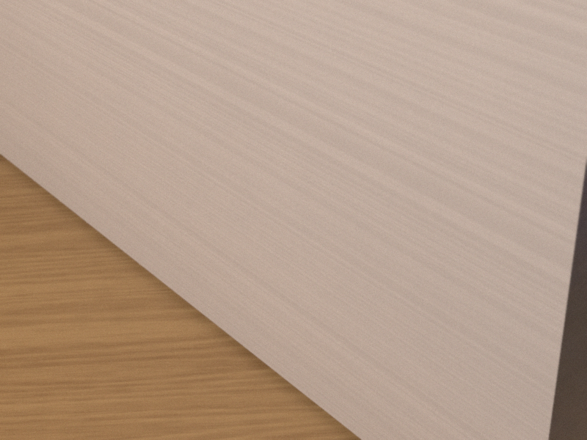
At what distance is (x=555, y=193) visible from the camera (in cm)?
16.6

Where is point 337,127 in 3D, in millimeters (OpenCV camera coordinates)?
(10, -20, 207)

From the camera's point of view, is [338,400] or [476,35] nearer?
[476,35]

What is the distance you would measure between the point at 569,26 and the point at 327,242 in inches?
3.75

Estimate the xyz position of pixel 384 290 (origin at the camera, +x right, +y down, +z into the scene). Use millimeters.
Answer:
(21, 16, 221)

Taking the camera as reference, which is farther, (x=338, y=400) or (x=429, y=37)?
(x=338, y=400)

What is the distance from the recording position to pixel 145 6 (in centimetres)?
25.0

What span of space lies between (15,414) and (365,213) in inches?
5.16

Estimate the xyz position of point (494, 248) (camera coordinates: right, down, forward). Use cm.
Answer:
(3.9, 0.6, 18.5)

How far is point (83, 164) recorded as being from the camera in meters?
0.331

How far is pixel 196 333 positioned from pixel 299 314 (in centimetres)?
5.7

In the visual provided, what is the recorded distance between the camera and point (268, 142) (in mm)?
232

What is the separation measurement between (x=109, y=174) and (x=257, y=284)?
7.7 centimetres

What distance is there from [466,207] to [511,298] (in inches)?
0.78

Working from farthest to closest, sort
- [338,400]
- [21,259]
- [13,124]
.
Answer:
[13,124]
[21,259]
[338,400]

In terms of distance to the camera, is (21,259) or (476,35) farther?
(21,259)

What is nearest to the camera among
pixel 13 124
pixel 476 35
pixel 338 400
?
pixel 476 35

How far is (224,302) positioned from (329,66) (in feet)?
0.361

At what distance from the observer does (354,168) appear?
20.9 cm

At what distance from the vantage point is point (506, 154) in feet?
0.563

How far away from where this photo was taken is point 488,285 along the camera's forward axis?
7.52 inches

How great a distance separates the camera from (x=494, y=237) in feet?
0.602

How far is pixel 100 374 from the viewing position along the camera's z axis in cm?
29.1
